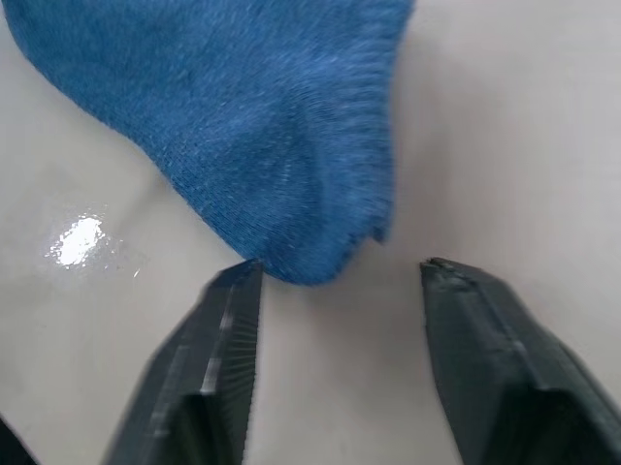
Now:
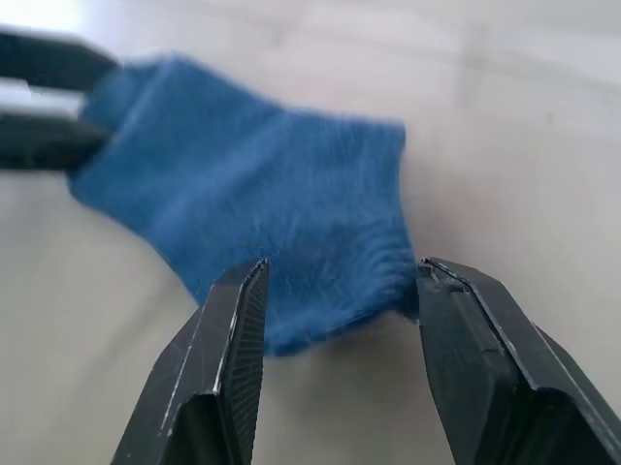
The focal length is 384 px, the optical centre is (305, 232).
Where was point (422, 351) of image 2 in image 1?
on the gripper
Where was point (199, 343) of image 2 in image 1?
on the gripper
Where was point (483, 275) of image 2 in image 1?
on the gripper
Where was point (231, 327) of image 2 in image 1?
on the gripper
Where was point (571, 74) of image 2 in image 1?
out of view
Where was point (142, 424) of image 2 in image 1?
on the gripper
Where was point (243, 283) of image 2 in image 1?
on the gripper
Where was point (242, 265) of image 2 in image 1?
on the gripper
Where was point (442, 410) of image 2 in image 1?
on the gripper
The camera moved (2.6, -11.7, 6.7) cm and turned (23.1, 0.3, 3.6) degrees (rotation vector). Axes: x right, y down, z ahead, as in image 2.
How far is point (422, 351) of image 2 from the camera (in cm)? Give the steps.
Match in image 1: it moves with the camera, so can't triangulate
Estimated depth ≈ 8.8 cm
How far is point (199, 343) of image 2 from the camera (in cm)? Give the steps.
Match in image 1: it moves with the camera, so can't triangulate
Estimated depth ≈ 6.6 cm
